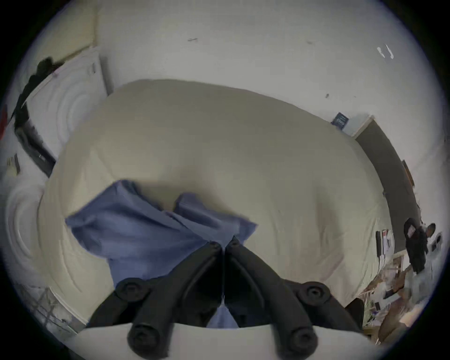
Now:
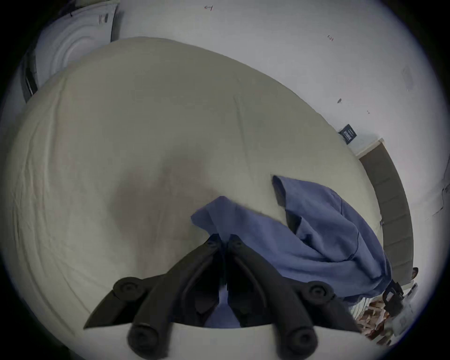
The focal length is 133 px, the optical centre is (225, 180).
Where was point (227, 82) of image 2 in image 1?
[221, 132]
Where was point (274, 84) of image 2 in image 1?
[260, 102]
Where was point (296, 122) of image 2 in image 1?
[285, 145]
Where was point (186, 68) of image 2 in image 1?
[184, 128]
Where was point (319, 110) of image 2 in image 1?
[307, 108]
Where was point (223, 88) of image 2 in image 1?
[220, 143]
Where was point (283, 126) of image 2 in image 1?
[274, 160]
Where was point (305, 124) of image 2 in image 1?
[294, 141]
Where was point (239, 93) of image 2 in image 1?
[235, 143]
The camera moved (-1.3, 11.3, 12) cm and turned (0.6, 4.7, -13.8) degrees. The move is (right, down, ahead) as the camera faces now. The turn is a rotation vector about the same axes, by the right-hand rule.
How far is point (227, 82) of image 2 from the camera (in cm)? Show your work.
In image 1: (221, 132)
Lens distortion: too large to triangulate
Depth by eye ≈ 30.1 cm
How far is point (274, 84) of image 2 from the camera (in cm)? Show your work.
In image 1: (260, 102)
Lens distortion: too large to triangulate
Depth by eye ≈ 51.5 cm
